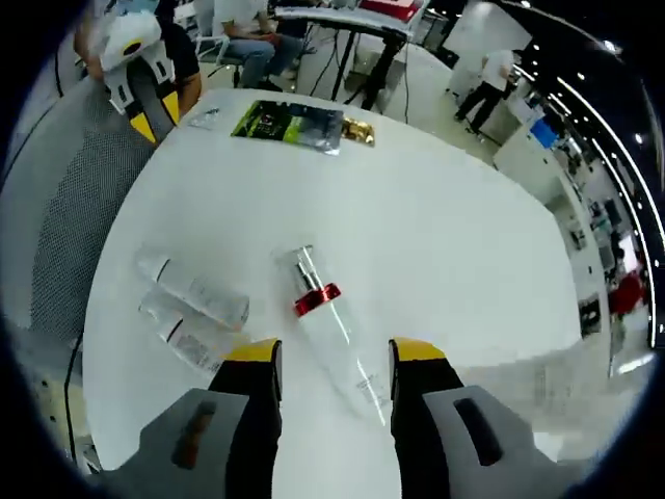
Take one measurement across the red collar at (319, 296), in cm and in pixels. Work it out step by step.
Actual size ≈ 3.7 cm
Edge pixels: (294, 310), (336, 287)
Apparent size = √((336 - 294)² + (310 - 287)²) = 48 px
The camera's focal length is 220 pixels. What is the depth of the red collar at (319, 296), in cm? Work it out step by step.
Distance from the camera = focal length × actual size / apparent size = 220 × 3.7 / 48 = 17.0 cm
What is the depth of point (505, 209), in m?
0.388
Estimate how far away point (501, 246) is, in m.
0.323
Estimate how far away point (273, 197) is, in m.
0.234
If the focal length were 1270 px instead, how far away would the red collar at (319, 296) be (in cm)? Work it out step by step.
Distance from the camera = focal length × actual size / apparent size = 1270 × 3.7 / 48 = 97.9 cm
